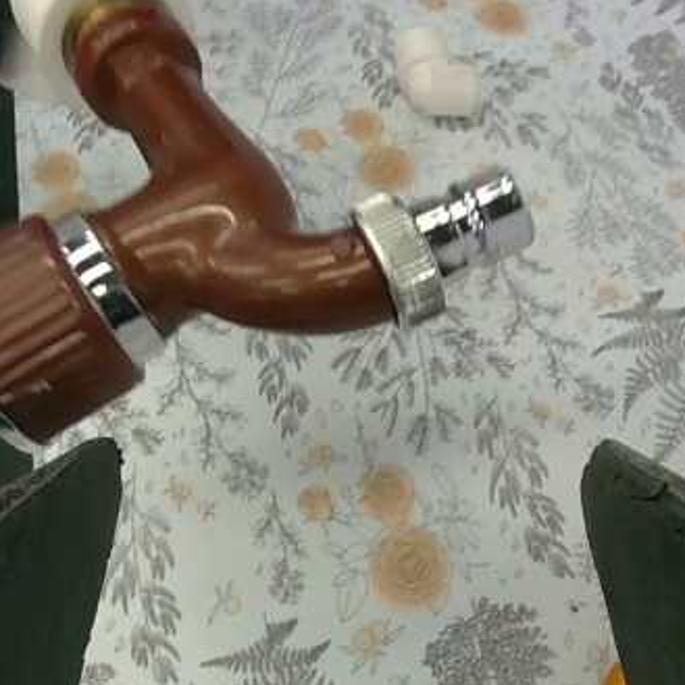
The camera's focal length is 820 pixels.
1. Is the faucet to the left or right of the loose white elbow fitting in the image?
left
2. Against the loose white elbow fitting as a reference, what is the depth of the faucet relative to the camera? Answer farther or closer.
closer
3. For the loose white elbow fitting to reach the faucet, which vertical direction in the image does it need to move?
down
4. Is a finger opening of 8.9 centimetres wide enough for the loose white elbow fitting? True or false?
True
